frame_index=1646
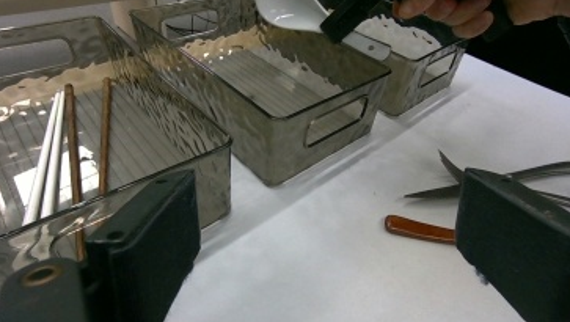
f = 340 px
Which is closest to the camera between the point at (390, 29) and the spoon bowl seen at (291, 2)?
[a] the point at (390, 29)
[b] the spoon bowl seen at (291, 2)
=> [b] the spoon bowl seen at (291, 2)
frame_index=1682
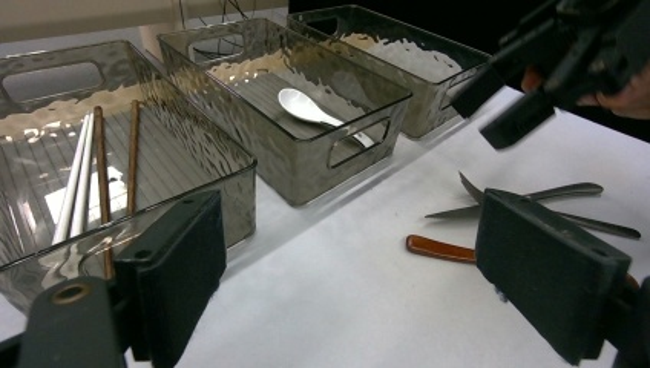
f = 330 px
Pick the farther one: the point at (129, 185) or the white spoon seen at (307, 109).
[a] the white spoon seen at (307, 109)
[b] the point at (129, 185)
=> [a] the white spoon seen at (307, 109)
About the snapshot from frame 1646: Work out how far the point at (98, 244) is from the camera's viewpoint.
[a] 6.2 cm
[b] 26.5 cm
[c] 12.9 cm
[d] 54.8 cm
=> [a] 6.2 cm
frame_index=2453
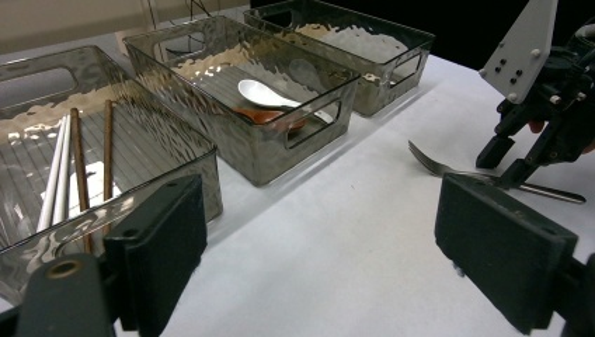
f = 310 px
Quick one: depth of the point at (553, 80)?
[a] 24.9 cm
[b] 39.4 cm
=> [a] 24.9 cm
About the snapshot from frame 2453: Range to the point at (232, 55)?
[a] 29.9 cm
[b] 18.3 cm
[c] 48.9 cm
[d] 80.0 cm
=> [c] 48.9 cm
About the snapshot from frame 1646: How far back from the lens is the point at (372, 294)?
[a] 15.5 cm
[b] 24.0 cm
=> [b] 24.0 cm
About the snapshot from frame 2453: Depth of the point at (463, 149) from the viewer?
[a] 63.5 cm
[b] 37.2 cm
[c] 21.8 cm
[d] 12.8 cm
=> [b] 37.2 cm
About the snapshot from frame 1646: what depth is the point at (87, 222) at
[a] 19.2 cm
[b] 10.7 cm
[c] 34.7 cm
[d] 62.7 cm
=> [a] 19.2 cm
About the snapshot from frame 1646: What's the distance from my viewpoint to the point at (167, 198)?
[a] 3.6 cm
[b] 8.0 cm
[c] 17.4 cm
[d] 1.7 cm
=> [b] 8.0 cm
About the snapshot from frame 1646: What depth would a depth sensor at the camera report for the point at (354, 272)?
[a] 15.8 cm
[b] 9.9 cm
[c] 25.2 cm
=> [c] 25.2 cm
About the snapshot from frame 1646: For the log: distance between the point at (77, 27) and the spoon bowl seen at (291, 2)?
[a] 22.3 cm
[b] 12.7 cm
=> [a] 22.3 cm
